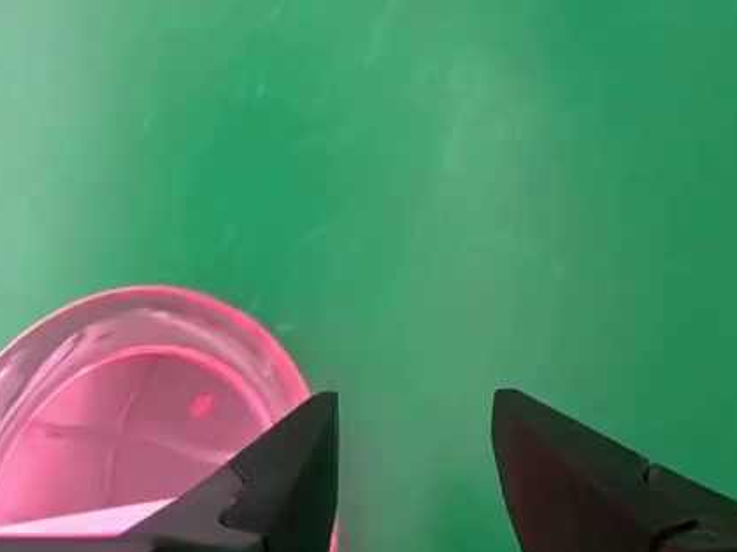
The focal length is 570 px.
Q: Need the vertical delta between the gripper's pointing axis and the pink dish @ [107, 421] in tool coordinates. Use a full sentence.
A: To bring the jaws onto the pink dish @ [107, 421] vertically in the wrist view, the gripper should travel 4.0 centimetres down.
Q: Operator question: is the pink dish @ [107, 421] on the right of the gripper? (yes/no)
A: no
Q: What distance is the pink dish @ [107, 421] from the camera at? Use a full sentence.
A: From where the picture was taken, the pink dish @ [107, 421] is about 18.9 centimetres away.
